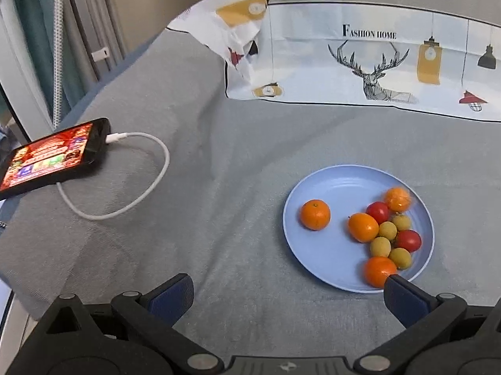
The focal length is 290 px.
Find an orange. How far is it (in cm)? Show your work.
Pixel: (315, 212)
Opposite edges: (315, 199), (315, 230)
Size in pixels = 230 - 199 = 31 px
Physical size ≈ 3.9 cm
Distance from the camera = focal length × physical size / size in pixels = 290 × 3.9 / 31 = 36.5 cm
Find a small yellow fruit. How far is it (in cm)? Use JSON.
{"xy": [381, 245], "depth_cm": 33.6}
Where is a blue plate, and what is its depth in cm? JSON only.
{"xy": [328, 252], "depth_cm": 35.2}
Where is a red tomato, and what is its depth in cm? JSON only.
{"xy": [409, 240], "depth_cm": 34.2}
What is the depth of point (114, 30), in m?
0.711
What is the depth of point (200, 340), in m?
0.288
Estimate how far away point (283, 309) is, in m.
0.310
